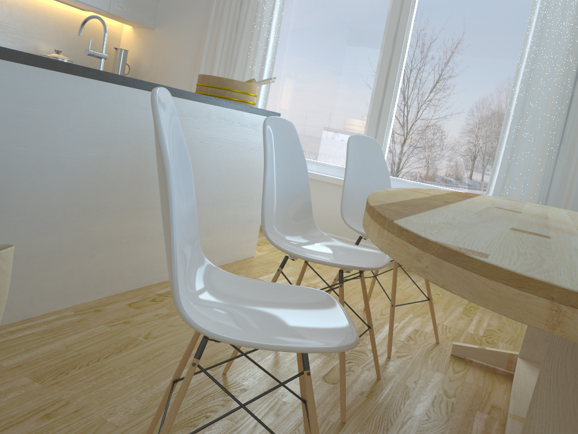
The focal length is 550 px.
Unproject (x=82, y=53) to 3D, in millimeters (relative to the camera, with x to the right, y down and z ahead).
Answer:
(-1879, -1487, 4951)

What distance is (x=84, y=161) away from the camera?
6.98ft

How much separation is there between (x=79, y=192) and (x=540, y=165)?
2970 millimetres

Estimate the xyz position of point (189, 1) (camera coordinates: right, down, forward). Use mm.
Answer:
(-922, -1982, 4949)

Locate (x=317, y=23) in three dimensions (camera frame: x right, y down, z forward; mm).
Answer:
(241, -1635, 4532)

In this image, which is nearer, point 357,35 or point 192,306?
point 192,306

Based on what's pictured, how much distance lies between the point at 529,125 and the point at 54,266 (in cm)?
312

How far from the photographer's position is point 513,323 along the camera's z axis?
10.5ft

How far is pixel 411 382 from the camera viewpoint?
214cm

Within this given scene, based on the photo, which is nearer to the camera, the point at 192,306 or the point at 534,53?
the point at 192,306

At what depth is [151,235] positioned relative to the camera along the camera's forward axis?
2.62 meters

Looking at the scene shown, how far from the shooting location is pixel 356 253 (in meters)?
2.04

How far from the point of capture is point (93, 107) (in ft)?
6.89

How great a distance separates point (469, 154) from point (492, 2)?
113 centimetres

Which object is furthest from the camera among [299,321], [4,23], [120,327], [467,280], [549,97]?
[4,23]

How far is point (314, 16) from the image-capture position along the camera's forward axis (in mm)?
4537

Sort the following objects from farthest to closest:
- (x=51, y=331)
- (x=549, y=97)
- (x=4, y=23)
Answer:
(x=4, y=23) → (x=549, y=97) → (x=51, y=331)

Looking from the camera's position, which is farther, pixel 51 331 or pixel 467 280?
pixel 51 331

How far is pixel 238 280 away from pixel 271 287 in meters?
0.09

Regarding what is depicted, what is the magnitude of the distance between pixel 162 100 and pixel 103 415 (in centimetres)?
94

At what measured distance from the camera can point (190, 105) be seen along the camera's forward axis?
2.64 meters

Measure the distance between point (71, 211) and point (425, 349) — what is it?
5.34ft

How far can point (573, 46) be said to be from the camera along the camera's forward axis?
3.58m
